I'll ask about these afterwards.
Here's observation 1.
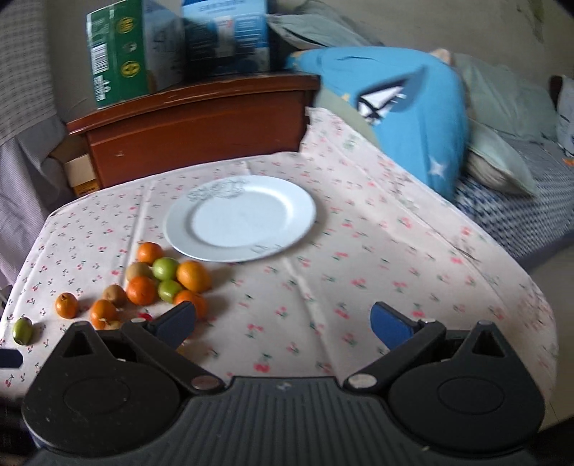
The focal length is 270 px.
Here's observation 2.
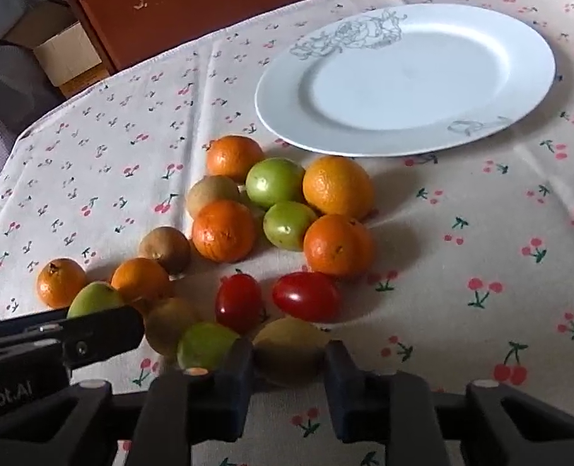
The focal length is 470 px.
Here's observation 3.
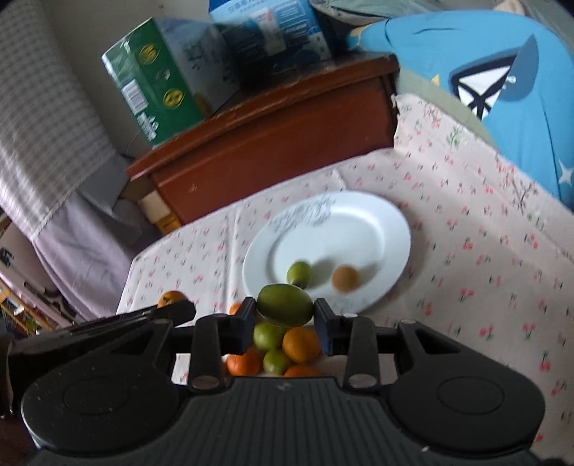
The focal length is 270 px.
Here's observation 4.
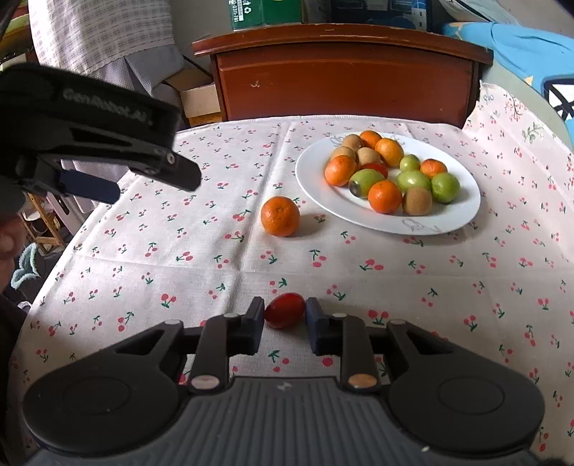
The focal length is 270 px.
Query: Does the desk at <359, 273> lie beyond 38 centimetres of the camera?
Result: no
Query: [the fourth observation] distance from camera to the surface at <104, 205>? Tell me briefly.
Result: 29.7 centimetres, roughly.
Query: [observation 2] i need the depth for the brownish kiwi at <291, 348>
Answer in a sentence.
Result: It's about 13.9 centimetres away.
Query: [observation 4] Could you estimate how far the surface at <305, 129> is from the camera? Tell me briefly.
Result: 38.2 centimetres or so.
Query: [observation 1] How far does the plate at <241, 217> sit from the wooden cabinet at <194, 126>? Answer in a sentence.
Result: The distance is about 22.4 centimetres.
